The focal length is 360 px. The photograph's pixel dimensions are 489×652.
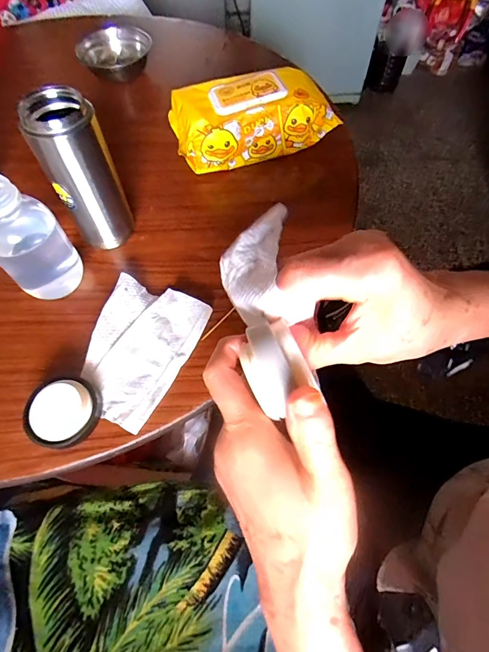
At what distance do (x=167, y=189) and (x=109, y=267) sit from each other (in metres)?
0.14

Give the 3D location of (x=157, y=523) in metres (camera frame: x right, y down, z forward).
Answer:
(-0.129, 0.292, 0.536)

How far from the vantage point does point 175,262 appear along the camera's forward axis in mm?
427

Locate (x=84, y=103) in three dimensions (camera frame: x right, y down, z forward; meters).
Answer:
(-0.149, -0.206, 0.336)

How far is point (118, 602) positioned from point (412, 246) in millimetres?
1382

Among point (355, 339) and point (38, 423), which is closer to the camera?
point (355, 339)

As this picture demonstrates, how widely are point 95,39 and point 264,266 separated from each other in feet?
2.06

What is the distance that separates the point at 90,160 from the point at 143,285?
0.13 meters

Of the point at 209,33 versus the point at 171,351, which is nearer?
the point at 171,351

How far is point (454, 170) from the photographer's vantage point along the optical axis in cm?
157.8

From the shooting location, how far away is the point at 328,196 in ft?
1.59

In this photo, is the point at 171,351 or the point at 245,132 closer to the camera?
the point at 171,351

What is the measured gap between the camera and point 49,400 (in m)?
0.33

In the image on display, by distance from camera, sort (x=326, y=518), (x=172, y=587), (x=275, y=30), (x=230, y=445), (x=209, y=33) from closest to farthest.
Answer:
(x=326, y=518) < (x=230, y=445) < (x=172, y=587) < (x=209, y=33) < (x=275, y=30)

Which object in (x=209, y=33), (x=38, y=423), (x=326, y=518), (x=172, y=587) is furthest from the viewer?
(x=209, y=33)

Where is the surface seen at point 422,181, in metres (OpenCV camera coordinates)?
(0.771, -0.626, 1.568)

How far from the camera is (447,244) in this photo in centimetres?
139.1

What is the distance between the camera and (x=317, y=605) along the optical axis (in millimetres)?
190

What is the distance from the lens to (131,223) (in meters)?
0.44

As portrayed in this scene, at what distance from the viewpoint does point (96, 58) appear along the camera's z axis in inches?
23.20

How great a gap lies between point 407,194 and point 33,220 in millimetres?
1558

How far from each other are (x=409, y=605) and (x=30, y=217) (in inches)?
16.86

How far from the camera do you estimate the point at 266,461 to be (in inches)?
7.71
